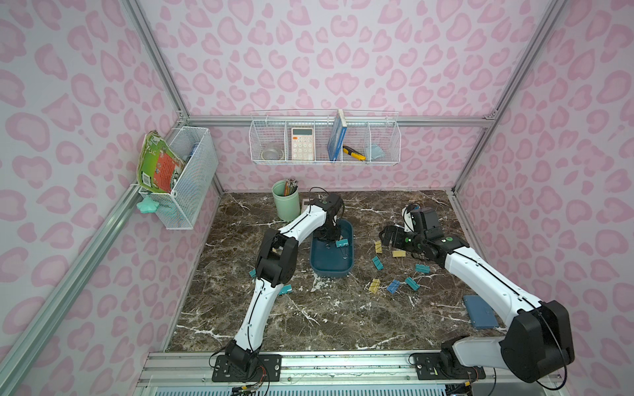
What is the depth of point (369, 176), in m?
1.21
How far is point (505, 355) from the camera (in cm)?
45.9
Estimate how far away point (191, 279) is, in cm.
99.0
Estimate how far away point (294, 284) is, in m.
0.92
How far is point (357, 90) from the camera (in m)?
0.91
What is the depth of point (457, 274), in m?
0.56
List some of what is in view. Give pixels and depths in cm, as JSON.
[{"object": "blue binder clip held", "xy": [392, 287], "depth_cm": 89.6}, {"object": "yellow binder clip", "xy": [375, 282], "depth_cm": 91.0}, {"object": "teal binder clip", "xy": [379, 265], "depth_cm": 95.7}, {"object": "green red booklet", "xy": [158, 167], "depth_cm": 74.9}, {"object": "yellow utility knife", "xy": [355, 153], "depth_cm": 97.6}, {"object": "mint star-shaped hook", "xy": [148, 206], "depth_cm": 63.6}]
